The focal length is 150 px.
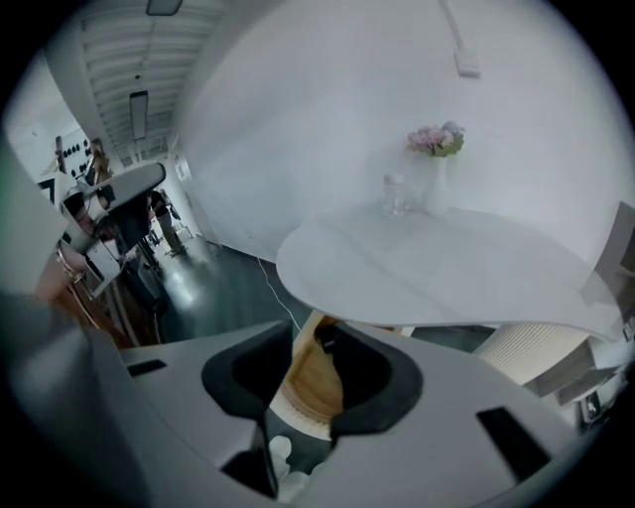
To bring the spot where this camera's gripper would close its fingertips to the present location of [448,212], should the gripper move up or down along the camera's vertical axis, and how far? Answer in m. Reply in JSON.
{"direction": "up", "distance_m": 0.193}

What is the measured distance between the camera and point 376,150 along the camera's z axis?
0.55m

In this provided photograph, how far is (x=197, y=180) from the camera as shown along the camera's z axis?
1776 millimetres

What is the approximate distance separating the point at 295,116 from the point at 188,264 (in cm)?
311.9

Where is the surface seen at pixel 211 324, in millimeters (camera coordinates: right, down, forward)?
(-1019, 734, 1205)

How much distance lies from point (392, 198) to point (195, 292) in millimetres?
2347

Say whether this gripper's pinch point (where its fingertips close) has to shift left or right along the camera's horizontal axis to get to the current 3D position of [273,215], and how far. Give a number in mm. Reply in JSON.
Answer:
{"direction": "left", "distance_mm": 340}

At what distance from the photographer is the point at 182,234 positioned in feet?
13.30

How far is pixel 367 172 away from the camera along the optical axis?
2.036ft

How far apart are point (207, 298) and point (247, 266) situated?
2.137ft

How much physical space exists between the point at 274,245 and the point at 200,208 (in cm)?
200.4

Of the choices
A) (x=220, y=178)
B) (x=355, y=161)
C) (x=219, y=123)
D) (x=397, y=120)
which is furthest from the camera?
(x=220, y=178)

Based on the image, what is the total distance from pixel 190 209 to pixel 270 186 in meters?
3.03

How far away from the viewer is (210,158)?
1.29m

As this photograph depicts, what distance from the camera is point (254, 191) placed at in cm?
116.1

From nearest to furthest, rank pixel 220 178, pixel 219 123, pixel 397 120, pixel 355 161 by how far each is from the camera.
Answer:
pixel 397 120, pixel 355 161, pixel 219 123, pixel 220 178

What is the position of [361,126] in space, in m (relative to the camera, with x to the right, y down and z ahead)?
(0.197, -0.532, 0.520)

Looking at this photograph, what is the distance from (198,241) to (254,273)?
2.80 m

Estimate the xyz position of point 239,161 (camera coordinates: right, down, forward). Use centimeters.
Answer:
(-63.5, -74.3, 106.3)

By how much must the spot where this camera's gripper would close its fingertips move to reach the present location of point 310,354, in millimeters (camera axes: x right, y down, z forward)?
(-9, 250, 276)

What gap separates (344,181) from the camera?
0.71 metres

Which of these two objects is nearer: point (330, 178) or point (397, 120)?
point (397, 120)

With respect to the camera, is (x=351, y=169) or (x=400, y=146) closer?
(x=400, y=146)

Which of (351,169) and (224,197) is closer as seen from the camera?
(351,169)

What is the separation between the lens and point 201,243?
3.14 metres

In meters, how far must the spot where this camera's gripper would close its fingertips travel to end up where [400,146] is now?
0.70

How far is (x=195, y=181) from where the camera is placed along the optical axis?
72.38 inches
